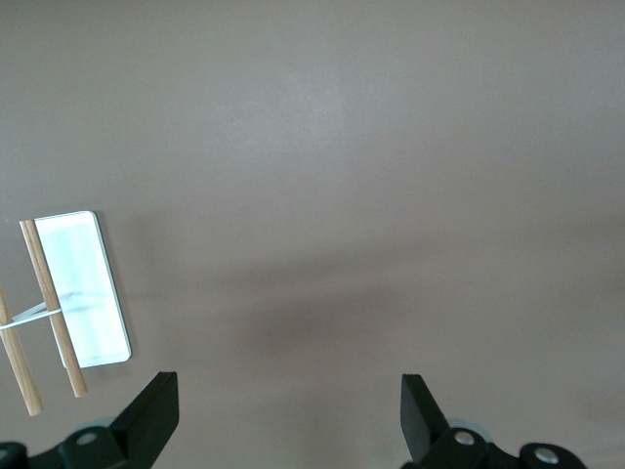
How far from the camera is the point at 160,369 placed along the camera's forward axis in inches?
23.78

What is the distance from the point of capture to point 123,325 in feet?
1.918

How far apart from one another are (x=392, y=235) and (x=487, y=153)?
18.3cm

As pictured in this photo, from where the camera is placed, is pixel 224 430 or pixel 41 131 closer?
pixel 41 131

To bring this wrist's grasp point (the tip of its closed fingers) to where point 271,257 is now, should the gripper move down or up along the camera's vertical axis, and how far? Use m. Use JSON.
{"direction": "up", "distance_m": 0.034}

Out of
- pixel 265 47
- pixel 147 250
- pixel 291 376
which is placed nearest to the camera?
pixel 265 47

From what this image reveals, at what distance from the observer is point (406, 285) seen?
58.6 cm

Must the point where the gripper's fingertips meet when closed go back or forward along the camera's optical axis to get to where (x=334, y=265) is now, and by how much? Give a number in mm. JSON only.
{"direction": "forward", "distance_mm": 414}

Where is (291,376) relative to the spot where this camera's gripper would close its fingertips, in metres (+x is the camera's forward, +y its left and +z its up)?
(0.446, 0.029, -0.160)

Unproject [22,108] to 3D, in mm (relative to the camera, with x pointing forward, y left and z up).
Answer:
(529, 413, 183)

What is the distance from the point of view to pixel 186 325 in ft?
1.940

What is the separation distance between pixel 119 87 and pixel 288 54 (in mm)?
241

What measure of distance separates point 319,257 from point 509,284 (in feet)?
0.983

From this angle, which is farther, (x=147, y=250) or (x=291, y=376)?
(x=291, y=376)

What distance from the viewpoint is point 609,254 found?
1.911 feet

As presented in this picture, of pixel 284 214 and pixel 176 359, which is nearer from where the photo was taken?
pixel 284 214

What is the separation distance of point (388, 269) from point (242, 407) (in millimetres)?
329

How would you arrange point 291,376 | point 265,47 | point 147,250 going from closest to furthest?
point 265,47 → point 147,250 → point 291,376

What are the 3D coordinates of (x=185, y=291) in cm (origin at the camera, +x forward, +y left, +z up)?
(58.1, 20.1, -8.1)

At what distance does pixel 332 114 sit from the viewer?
53.8 centimetres

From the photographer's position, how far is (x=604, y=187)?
0.563 m

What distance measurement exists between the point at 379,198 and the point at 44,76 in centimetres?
50.2

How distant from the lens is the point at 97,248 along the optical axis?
1.838 ft

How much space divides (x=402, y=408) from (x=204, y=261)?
0.471 metres

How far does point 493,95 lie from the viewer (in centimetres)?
53.7

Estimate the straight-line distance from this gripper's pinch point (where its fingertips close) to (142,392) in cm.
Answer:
6.1

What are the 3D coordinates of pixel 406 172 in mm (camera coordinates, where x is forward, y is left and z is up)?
(554, -134, 97)
